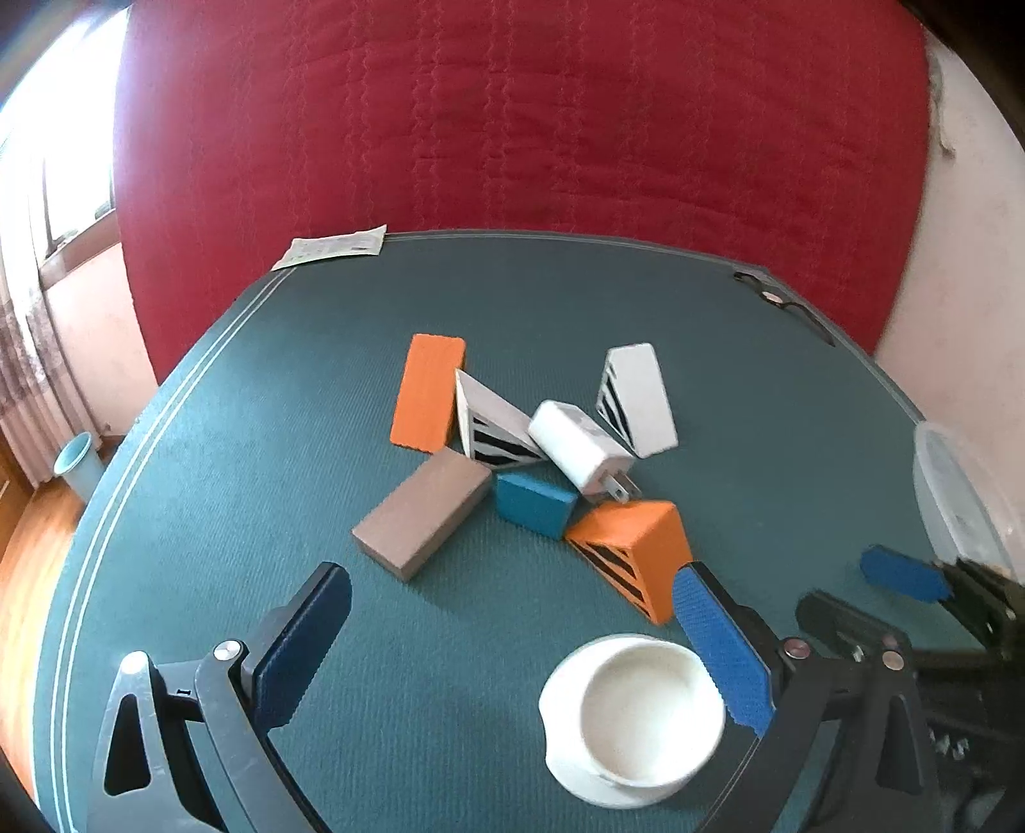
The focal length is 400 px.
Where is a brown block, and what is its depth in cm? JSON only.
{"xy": [435, 498], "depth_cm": 15.8}
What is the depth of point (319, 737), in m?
0.10
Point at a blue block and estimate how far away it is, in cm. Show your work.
Location: (528, 502)
Opposite edges: (495, 491), (569, 516)
Size in pixels = sqrt((569 - 495)^2 + (516 - 491)^2) = 78 px
Real size: about 3.1 cm
Depth = focal length * real size / size in pixels = 400 * 3.1 / 78 = 15.9 cm
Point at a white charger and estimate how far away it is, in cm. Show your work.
Location: (567, 435)
Opposite edges: (538, 406), (631, 498)
Size in pixels = sqrt((631 - 538)^2 + (498 - 406)^2) = 131 px
Real size: about 6.0 cm
Depth = focal length * real size / size in pixels = 400 * 6.0 / 131 = 18.3 cm
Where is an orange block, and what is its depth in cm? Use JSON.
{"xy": [635, 542], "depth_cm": 13.3}
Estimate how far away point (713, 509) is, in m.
0.18
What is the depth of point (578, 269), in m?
0.40
